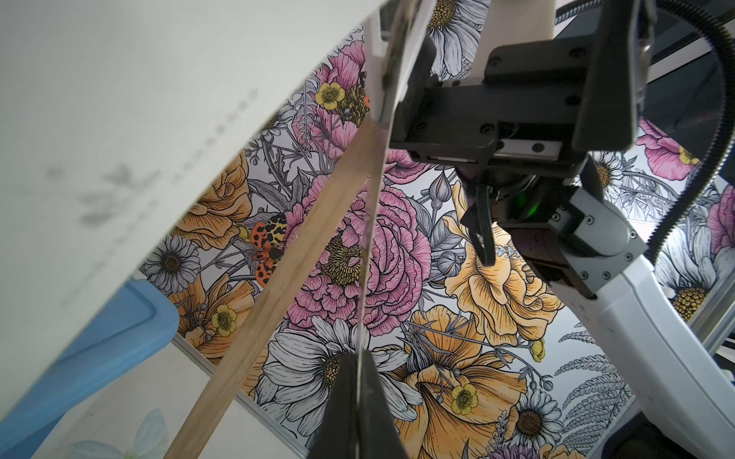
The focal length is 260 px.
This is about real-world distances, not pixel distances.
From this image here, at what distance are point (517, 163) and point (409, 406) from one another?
0.574 metres

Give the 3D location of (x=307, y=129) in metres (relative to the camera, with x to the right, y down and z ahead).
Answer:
(-0.118, -0.195, 0.578)

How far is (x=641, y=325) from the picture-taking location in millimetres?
205

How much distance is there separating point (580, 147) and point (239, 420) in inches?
22.89

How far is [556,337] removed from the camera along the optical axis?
0.554 meters

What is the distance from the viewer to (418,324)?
0.562m

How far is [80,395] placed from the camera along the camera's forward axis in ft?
0.591

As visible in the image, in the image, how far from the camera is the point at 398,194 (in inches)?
22.37

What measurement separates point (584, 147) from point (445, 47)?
56.1 cm

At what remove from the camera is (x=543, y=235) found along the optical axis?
21.5 centimetres

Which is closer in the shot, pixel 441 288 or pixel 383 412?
pixel 383 412

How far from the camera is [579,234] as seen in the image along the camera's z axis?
0.636 ft

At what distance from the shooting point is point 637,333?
20.5 centimetres

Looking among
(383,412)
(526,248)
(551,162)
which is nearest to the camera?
(383,412)

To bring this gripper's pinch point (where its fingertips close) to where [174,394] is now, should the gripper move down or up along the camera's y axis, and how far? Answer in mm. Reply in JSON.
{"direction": "down", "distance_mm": 208}

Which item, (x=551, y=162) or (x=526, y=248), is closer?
(x=551, y=162)

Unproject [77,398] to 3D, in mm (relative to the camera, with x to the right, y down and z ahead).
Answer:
(-196, 115, 178)

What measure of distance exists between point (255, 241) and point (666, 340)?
0.607m

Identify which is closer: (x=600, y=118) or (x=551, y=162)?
(x=600, y=118)

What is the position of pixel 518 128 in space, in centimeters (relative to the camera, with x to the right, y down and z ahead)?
(9.3, -5.2, 15.1)

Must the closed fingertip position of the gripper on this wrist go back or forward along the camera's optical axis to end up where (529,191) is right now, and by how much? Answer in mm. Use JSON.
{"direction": "forward", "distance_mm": 114}

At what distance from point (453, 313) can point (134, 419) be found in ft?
1.822

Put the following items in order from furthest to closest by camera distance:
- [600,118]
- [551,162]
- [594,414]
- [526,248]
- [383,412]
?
[594,414]
[526,248]
[551,162]
[600,118]
[383,412]

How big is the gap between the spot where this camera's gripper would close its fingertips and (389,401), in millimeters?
565

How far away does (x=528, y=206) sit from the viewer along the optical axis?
8.53 inches

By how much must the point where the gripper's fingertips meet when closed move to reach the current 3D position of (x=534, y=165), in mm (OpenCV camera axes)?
(101, -81, 54)

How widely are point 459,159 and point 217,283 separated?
23.12 inches
